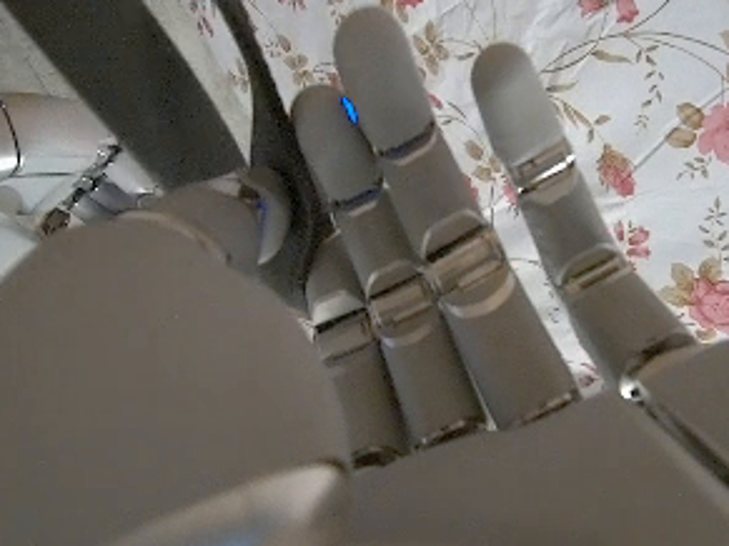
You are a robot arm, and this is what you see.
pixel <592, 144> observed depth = 0.526 metres.
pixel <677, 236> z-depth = 0.513 metres.
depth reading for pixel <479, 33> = 0.545 metres.
